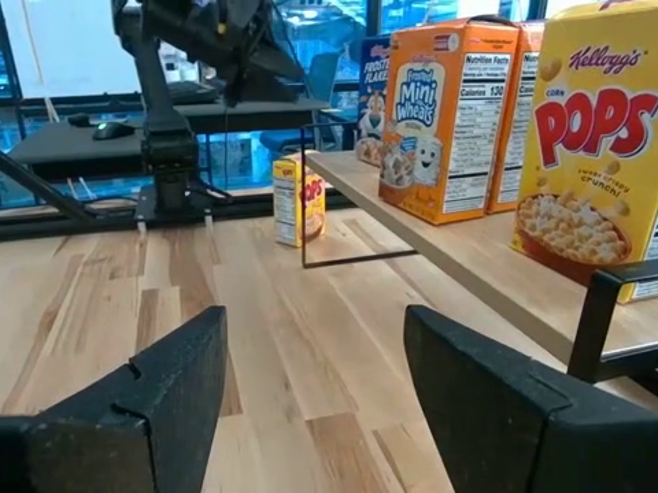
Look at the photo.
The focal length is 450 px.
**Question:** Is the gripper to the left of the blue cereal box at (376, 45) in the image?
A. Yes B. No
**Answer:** A

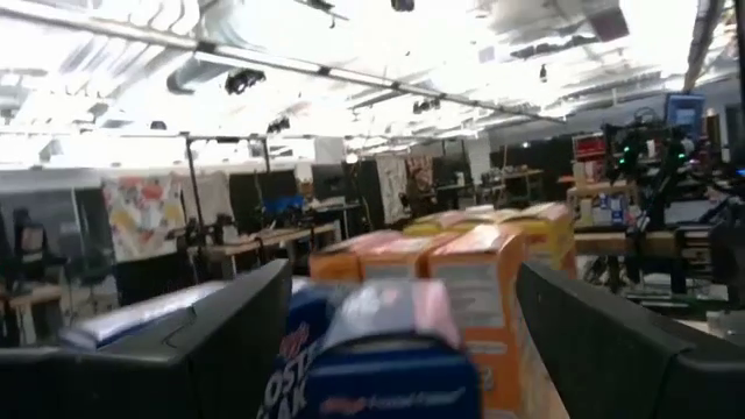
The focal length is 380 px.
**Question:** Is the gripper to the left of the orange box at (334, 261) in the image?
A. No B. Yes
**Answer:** A

